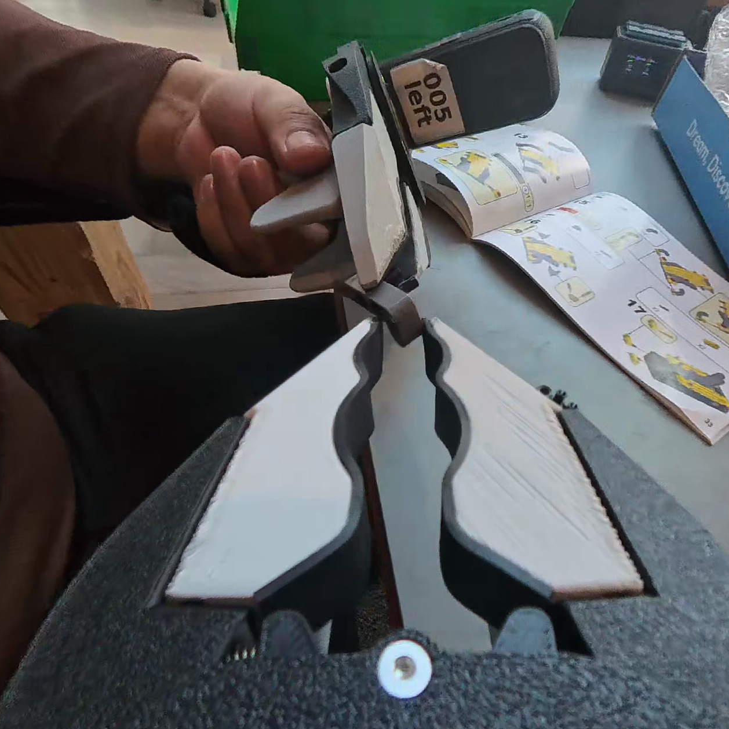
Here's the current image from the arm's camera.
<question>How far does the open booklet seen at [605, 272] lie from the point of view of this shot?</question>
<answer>Roughly 28 cm.</answer>
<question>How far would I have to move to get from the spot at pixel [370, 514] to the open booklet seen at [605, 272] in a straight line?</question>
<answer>Roughly 21 cm.</answer>
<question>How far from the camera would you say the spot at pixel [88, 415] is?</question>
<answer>Roughly 33 cm.</answer>
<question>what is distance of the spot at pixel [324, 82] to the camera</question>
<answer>Roughly 41 cm.</answer>
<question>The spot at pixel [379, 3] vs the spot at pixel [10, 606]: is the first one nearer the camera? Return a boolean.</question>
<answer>False</answer>
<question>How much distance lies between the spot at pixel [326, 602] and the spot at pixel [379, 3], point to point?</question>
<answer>Roughly 43 cm.</answer>
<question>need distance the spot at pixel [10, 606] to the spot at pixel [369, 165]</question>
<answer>Roughly 24 cm.</answer>
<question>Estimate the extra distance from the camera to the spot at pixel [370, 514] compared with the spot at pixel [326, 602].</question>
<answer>Roughly 14 cm.</answer>
